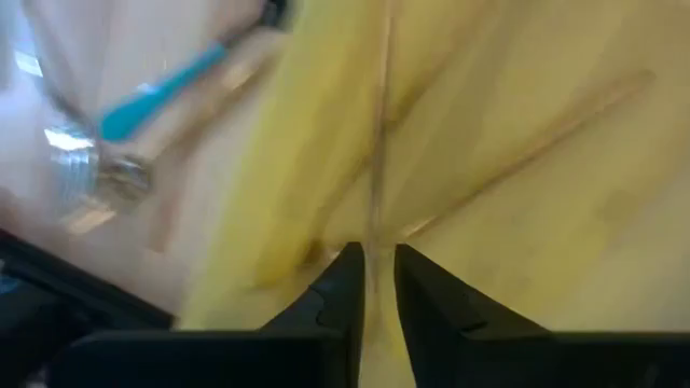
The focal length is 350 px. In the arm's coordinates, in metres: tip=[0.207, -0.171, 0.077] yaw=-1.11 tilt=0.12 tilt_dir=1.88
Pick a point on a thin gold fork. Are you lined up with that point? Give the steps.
Thin gold fork: pixel (381, 162)
Spot straight below the gripper: (386, 176)
Gap right in the picture: about -0.004 m
Gap up in the picture: about 0.008 m
Picture right, in the arm's axes = (cos(yaw), sin(yaw)) = (cos(-1.11), sin(-1.11)) = (0.445, -0.896)
Picture up, in the arm's axes = (-sin(yaw), cos(yaw)) = (0.896, 0.445)
Move = gap right * picture right + gap up * picture up = -0.004 * (0.445, -0.896) + 0.008 * (0.896, 0.445) = (0.005, 0.007) m
New position = tip + move = (0.207, -0.171) + (0.005, 0.007) = (0.212, -0.164) m
Length of the move = sqrt(0.005^2 + 0.007^2) = 0.009 m
Lined up (within 0.02 m)? 0.009 < 0.02, so yes
